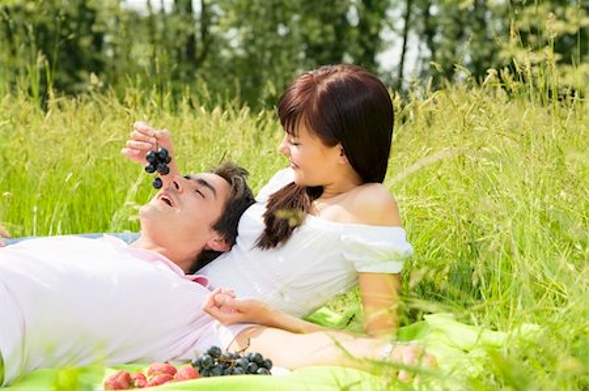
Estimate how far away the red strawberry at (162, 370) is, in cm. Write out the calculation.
Endpoints: (147, 369), (176, 370)
Actual size ≈ 7.3 cm
Size in pixels = √((176 - 147)² + (370 - 369)²) = 29 px
Focal length ≈ 1050 px
Distance from the camera = focal length · actual size / size in pixels = 1050 · 7.3 / 29 = 264.3 cm
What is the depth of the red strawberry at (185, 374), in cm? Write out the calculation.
Endpoints: (173, 376), (199, 373)
Actual size ≈ 6.4 cm
Size in pixels = √((199 - 173)² + (376 - 373)²) = 26 px
Distance from the camera = focal length · actual size / size in pixels = 1050 · 6.4 / 26 = 258.5 cm
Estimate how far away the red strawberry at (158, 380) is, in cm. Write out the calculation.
Endpoints: (146, 384), (173, 375)
Actual size ≈ 7.0 cm
Size in pixels = √((173 - 146)² + (384 - 375)²) = 28 px
Distance from the camera = focal length · actual size / size in pixels = 1050 · 7.0 / 28 = 262.5 cm
